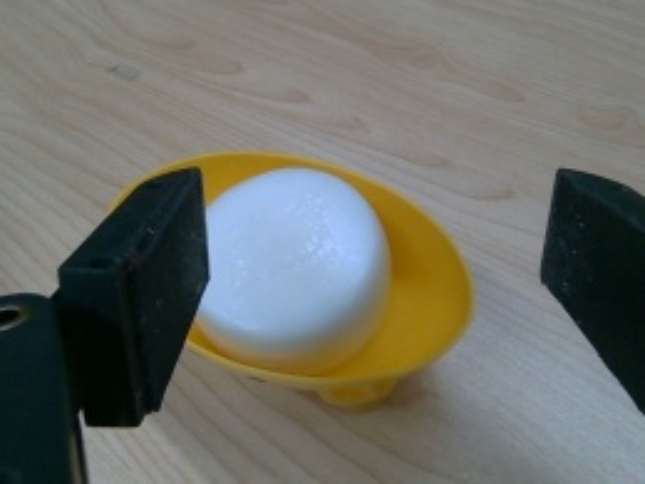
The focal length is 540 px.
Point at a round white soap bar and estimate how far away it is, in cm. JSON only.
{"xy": [293, 301], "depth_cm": 15.5}
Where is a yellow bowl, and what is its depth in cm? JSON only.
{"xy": [425, 321], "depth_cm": 16.8}
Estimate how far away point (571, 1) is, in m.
0.320
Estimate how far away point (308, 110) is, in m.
0.287
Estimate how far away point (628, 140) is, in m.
0.256
